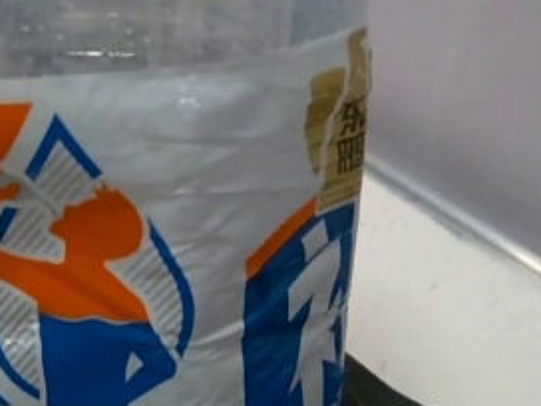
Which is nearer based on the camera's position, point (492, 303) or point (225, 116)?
point (225, 116)

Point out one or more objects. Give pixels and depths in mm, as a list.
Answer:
- labelled bottle (72, 271): 76 mm

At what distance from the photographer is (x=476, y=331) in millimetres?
557

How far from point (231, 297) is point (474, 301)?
51.6 cm

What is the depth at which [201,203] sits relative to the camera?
0.248 feet

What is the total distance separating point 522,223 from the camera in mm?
627

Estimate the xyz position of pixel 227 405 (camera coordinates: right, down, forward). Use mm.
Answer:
(-5, 22, 84)

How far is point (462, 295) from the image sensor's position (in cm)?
57.5

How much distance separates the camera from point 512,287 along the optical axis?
0.58 metres

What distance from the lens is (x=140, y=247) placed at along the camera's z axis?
0.08 meters

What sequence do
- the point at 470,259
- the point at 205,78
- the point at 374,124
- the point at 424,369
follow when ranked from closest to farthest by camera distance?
the point at 205,78 < the point at 424,369 < the point at 470,259 < the point at 374,124

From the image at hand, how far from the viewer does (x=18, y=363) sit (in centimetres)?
7.9

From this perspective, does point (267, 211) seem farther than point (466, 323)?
No

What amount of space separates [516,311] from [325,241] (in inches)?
20.22

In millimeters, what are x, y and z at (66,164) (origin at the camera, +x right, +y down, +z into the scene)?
(-19, -4, 72)

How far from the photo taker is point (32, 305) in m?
0.08

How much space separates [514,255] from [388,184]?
0.359 feet

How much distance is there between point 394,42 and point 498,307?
211 millimetres
